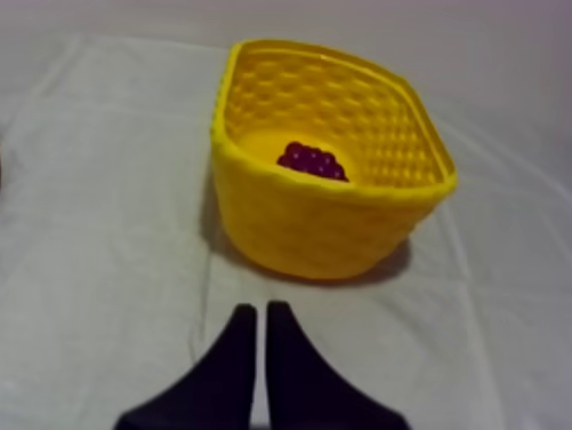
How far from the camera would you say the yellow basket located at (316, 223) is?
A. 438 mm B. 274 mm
B.
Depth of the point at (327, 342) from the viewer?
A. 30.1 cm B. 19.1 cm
A.
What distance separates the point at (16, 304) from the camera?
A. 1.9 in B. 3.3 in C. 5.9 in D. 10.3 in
D.
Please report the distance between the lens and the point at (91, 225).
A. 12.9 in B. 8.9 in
A.
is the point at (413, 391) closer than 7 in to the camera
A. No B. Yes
A.
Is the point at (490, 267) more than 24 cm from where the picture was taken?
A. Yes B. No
A.
